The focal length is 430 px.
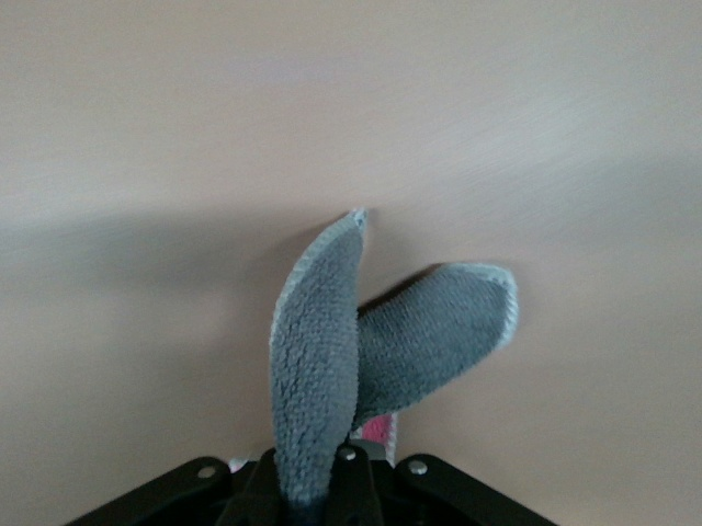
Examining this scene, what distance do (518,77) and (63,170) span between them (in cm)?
17.3

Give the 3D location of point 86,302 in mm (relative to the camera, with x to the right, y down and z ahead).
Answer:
(-104, 15, 164)

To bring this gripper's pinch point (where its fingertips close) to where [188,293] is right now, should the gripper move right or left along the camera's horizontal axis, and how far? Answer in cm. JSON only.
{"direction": "left", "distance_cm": 5.3}

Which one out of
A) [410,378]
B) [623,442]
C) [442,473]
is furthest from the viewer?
[623,442]

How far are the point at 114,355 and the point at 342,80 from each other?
138 mm

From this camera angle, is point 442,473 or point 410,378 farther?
point 410,378

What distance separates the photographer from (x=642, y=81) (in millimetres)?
156

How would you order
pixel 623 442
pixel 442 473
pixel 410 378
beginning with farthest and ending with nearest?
pixel 623 442 > pixel 410 378 > pixel 442 473

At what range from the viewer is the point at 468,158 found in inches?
6.26

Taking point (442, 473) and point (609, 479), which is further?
point (609, 479)

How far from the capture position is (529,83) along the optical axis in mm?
156

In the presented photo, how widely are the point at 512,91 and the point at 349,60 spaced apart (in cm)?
6.1

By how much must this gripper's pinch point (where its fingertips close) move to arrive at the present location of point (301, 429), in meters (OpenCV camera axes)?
(-0.003, -0.017, -0.055)

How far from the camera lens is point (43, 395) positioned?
169mm

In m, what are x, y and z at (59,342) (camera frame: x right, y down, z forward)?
(-0.116, 0.031, 0.166)

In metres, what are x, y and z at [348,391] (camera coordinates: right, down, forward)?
(-0.002, 0.036, 0.120)

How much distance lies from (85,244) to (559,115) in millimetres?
186

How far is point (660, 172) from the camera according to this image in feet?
0.526

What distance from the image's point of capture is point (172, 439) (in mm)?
171

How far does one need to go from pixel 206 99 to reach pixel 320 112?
0.042m

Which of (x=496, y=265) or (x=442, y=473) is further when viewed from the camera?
(x=496, y=265)

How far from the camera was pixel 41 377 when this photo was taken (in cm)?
16.8

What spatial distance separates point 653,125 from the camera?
158mm

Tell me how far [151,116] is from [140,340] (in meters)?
0.086

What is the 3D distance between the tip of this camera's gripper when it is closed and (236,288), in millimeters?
61

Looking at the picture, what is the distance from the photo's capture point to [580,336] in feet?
0.550

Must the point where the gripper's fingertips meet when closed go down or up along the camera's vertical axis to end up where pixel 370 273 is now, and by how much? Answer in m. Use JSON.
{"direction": "up", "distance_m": 0.056}
